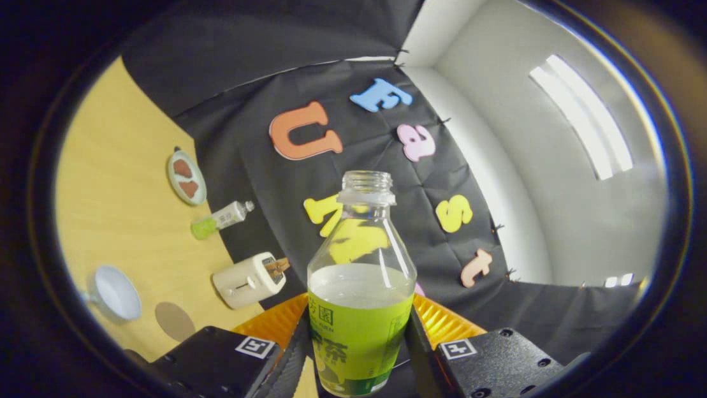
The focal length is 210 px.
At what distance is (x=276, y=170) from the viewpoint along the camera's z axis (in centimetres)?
84.8

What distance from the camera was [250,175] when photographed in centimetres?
80.9

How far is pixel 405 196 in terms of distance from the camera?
996 millimetres

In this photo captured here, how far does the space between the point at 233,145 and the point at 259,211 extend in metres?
0.382

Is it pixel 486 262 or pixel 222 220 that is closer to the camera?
pixel 222 220

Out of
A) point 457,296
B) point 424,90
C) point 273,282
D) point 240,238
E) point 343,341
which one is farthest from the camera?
point 424,90

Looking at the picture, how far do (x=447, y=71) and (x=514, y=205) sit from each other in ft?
4.618

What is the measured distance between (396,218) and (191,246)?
2.848 ft

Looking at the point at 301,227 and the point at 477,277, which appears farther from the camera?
the point at 477,277

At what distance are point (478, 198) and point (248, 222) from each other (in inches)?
49.70

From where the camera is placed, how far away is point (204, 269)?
1.517 ft

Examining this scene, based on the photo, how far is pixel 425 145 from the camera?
1086mm

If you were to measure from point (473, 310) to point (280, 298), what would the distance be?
3.402ft

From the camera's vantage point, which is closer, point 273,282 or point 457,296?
point 273,282

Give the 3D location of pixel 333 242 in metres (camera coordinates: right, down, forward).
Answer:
(-0.011, 0.026, 0.106)

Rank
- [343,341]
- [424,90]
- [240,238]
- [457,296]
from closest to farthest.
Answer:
[343,341] → [240,238] → [457,296] → [424,90]

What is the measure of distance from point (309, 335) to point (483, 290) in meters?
1.273

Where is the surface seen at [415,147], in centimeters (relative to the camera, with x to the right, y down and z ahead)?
(34.1, -33.2, 106.7)

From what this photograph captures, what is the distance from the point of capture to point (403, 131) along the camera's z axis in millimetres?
1066

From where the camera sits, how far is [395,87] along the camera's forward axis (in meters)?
1.138

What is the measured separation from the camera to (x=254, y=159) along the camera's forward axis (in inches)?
32.49

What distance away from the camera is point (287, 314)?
9.9cm

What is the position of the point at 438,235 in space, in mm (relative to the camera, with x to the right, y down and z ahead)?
(442, 217, 995)
